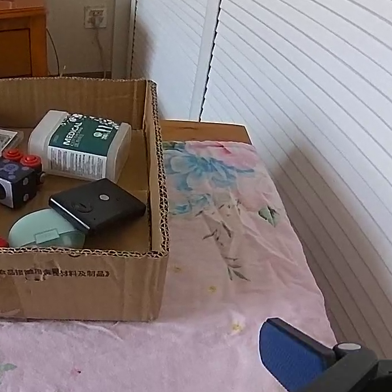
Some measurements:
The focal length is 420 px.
From where this photo was taken, how far away is the black case at x=97, y=203?
Options: 32.8 centimetres | 15.2 centimetres

32.8 centimetres

In the actual world, the spot at x=309, y=349 is how far from the cardboard box at x=38, y=283?
Options: 19.6 centimetres | 42.2 centimetres | 9.1 centimetres

19.6 centimetres

Which is farther out, the cardboard box at x=38, y=283 or the mint case at x=43, y=229?
Options: the cardboard box | the mint case

the mint case

